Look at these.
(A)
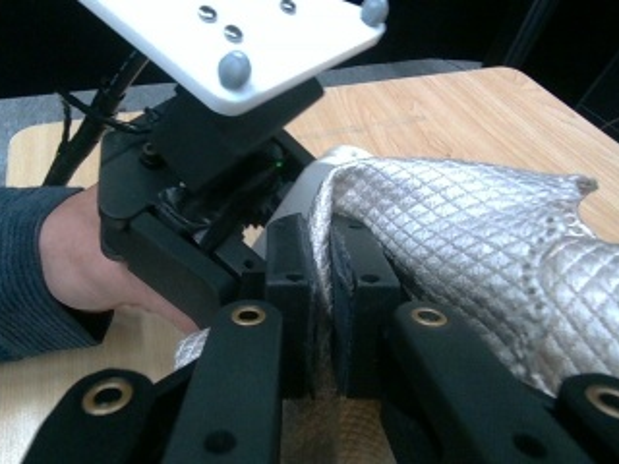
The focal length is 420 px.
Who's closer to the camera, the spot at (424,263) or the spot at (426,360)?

spot at (426,360)

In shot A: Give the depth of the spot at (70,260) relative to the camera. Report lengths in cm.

15.7

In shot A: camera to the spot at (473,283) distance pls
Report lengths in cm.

9.3

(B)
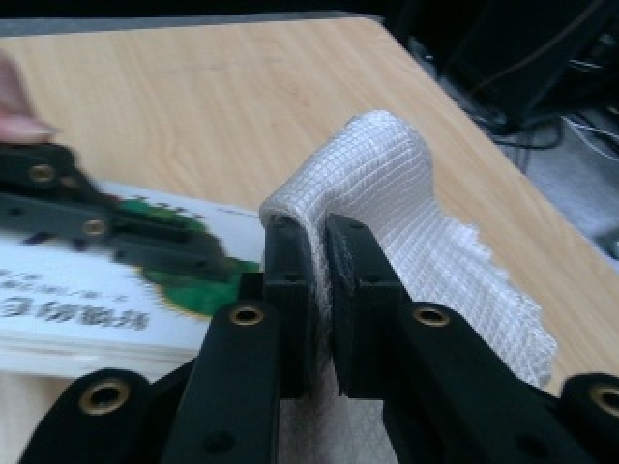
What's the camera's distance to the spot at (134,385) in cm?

5.8

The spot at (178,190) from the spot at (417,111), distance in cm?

30.2

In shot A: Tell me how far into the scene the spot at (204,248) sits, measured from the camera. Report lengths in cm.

12.1

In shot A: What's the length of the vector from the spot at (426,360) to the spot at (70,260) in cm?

14.5

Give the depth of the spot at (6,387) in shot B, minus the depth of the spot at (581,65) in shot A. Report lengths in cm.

-109.7

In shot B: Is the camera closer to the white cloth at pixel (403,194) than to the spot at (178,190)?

yes

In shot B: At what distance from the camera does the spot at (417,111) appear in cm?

50.1

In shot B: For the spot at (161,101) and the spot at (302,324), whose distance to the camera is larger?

spot at (161,101)

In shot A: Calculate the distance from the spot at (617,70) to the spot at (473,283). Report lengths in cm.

151.7

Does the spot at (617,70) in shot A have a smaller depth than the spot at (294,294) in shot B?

no

